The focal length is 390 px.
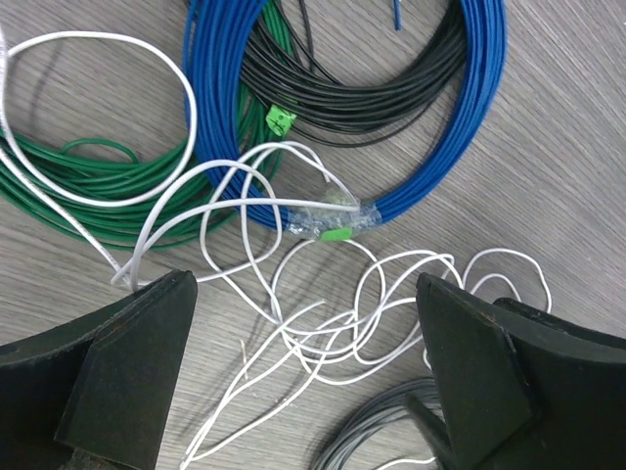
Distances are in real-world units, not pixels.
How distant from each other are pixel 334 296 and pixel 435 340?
3.14 inches

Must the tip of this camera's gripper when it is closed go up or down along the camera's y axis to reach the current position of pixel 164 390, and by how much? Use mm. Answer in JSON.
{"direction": "down", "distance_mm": 30}

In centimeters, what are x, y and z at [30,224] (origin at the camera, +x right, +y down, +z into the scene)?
(-10.9, -0.5, 14.7)

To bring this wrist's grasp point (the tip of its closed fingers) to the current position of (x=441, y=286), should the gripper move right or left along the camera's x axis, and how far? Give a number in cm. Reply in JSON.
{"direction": "right", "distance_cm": 4.5}

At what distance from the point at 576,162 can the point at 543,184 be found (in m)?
0.028

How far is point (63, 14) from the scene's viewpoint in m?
0.132

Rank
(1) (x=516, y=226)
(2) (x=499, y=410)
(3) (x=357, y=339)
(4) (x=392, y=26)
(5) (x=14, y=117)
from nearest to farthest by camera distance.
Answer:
(2) (x=499, y=410) → (5) (x=14, y=117) → (4) (x=392, y=26) → (3) (x=357, y=339) → (1) (x=516, y=226)

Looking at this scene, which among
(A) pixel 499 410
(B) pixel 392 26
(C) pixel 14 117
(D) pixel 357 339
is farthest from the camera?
(D) pixel 357 339

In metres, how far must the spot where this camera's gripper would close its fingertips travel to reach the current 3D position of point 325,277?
0.049

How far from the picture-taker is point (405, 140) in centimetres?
19.0

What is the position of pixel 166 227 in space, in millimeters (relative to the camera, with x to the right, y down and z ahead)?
(-53, -3, 138)

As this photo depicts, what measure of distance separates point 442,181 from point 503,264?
0.075 metres

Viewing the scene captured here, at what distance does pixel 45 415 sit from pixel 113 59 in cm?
12.5

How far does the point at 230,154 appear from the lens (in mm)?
148

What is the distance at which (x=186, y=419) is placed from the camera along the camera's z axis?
19.4 centimetres

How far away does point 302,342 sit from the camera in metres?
0.203

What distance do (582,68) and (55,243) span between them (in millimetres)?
281

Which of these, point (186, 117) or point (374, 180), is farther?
point (374, 180)

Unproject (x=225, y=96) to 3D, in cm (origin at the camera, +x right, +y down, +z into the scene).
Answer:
(-3.3, -5.2, 14.3)

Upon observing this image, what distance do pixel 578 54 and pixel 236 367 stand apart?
0.828ft

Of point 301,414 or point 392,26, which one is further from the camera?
point 301,414

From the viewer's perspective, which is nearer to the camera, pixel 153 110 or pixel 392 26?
pixel 153 110

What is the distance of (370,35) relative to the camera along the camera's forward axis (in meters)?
0.170

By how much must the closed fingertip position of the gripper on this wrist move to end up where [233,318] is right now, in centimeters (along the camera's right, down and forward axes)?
(-3.6, 2.1, 3.8)

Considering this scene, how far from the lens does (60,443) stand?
0.232ft

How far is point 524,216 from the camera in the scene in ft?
0.764

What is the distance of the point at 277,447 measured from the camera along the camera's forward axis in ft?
0.718
